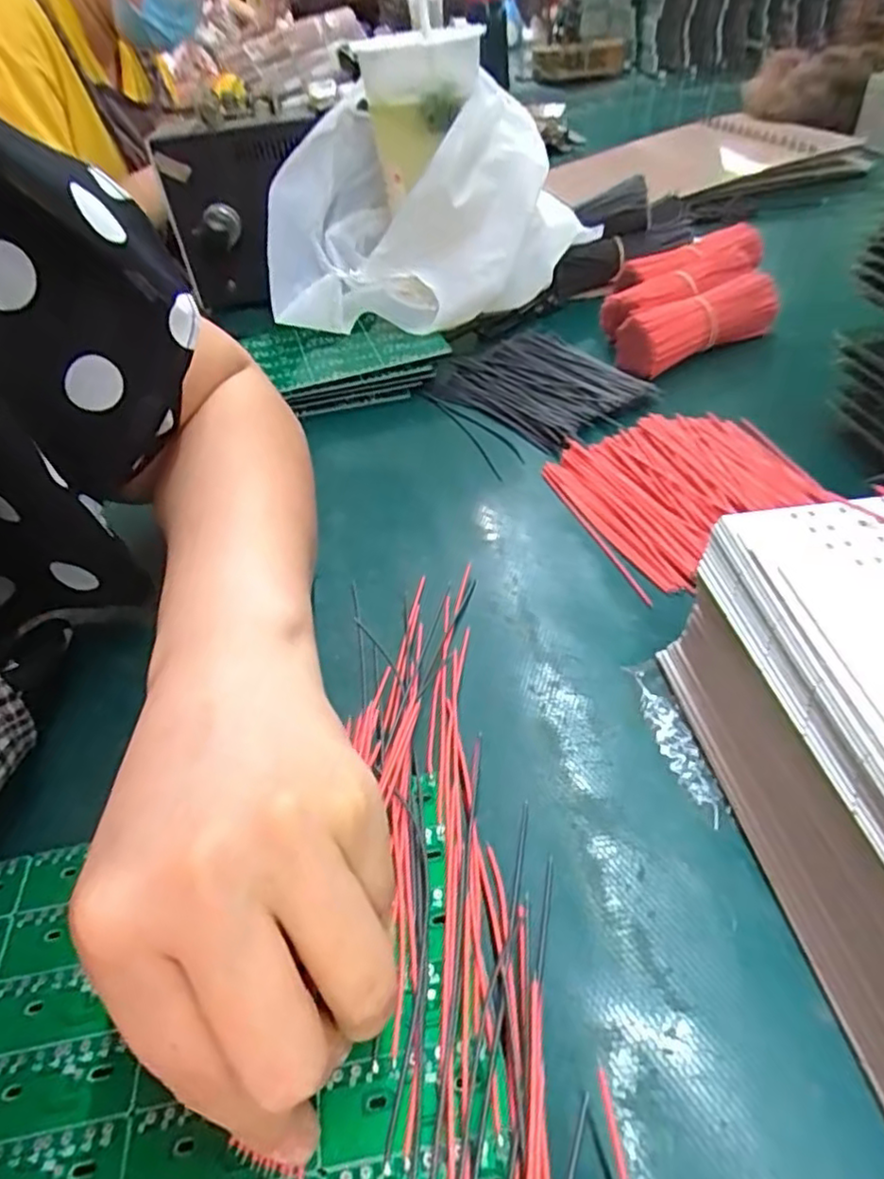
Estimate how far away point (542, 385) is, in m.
0.425
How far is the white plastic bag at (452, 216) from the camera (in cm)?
46.3
